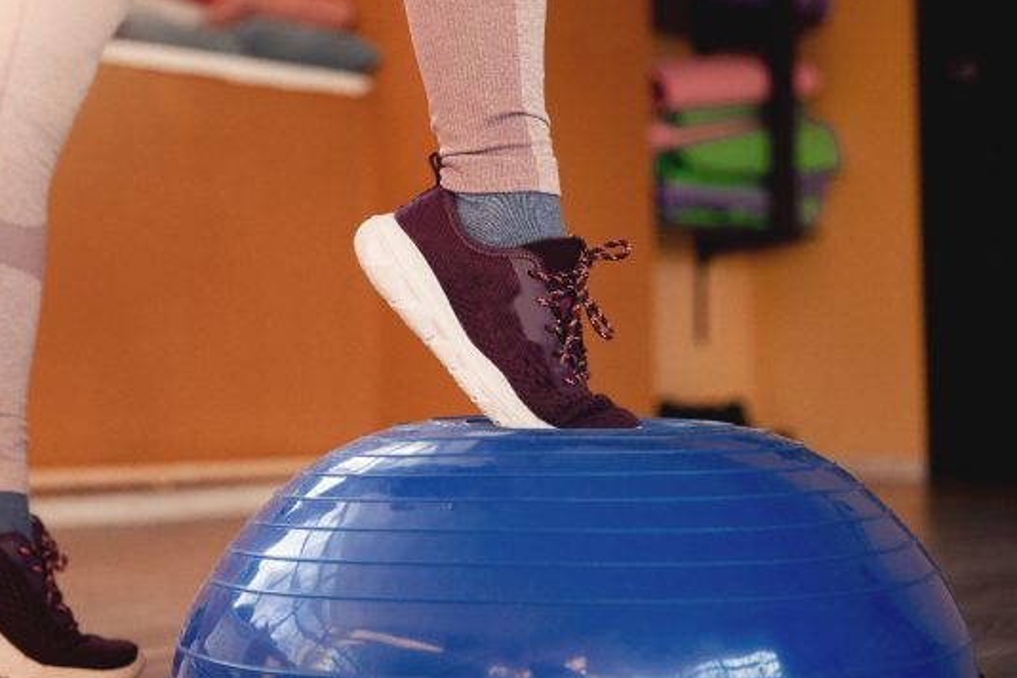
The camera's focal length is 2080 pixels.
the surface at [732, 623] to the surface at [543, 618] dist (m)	0.13
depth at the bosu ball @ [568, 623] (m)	1.41
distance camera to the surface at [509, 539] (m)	1.44
